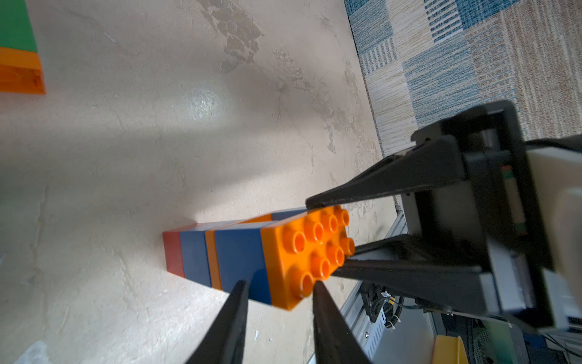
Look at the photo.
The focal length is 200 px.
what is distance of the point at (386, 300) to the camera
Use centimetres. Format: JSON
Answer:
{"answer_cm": 40.8}
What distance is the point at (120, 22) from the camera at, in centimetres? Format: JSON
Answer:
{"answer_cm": 17.1}
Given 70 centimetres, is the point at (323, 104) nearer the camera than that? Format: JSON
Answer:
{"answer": true}
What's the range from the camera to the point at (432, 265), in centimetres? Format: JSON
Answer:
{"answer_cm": 9.9}
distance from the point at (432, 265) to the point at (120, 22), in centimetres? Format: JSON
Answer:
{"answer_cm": 27.4}
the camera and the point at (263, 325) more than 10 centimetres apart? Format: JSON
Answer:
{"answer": true}
